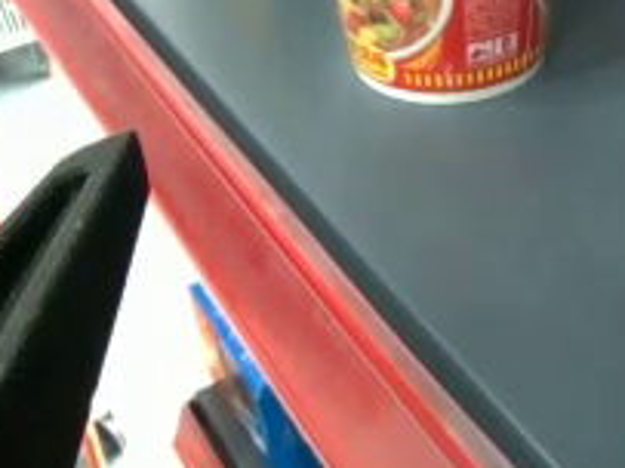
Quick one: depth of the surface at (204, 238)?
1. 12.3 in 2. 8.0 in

1. 12.3 in

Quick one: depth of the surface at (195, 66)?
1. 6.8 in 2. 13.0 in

2. 13.0 in

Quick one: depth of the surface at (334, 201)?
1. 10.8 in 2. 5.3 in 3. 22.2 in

1. 10.8 in

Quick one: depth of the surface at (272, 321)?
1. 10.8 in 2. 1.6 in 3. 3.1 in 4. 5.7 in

1. 10.8 in

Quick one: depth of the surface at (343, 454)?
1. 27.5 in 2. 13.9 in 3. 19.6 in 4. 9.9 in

4. 9.9 in

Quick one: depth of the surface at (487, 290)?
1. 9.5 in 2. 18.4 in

1. 9.5 in

